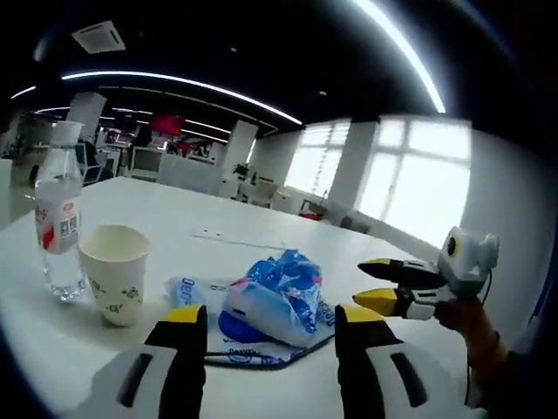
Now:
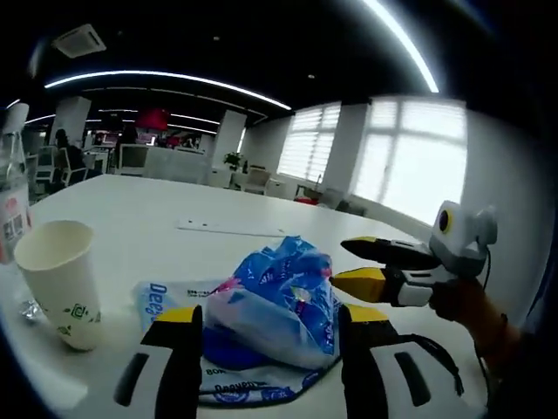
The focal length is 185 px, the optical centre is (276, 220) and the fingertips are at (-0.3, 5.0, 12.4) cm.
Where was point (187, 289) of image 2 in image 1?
[210, 284]
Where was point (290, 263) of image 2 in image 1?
[287, 268]
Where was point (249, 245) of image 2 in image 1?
[257, 254]
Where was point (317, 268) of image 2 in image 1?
[309, 275]
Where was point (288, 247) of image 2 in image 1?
[287, 257]
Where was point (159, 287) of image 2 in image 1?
[188, 281]
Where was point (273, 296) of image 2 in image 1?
[274, 290]
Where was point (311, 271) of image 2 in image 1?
[304, 276]
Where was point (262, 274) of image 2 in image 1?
[267, 275]
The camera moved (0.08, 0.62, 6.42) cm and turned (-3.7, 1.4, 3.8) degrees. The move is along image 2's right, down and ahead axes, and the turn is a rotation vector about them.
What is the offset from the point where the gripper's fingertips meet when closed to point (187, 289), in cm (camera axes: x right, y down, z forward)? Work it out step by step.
Same point in image 1: (210, 284)
Lens distortion: too large to triangulate
Estimated depth ≈ 16.2 cm
Right of the camera ≈ -8.9 cm
Down from the camera ≈ 7.0 cm
From the fingertips = (right, down, depth) - fingertips = (-8.9, 7.0, 16.2) - (-0.3, 5.0, 12.4) = (-8.6, 2.0, 3.8) cm
If I closed now, would that point be between the fingertips? no
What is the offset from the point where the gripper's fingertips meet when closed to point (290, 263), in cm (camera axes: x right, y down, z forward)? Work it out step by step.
Same point in image 1: (287, 268)
Lens distortion: small
With the camera's turn undone = (287, 268) rotated by (3.7, -1.4, -3.8) degrees = (285, 255)
Parallax in y = 255 - 263 = -8 px, too small to triangulate
Estimated depth ≈ 17.3 cm
Right of the camera = (x - centre x) · depth / focal length = (290 - 276) · 17.3 / 185 = 1.3 cm
Down from the camera = (y - centre y) · depth / focal length = (263 - 220) · 17.3 / 185 = 4.0 cm
From the fingertips = (right, down, depth) - fingertips = (1.3, 4.0, 17.3) - (-0.3, 5.0, 12.4) = (1.6, -1.0, 4.9) cm
If I closed now, would that point be between the fingertips? no
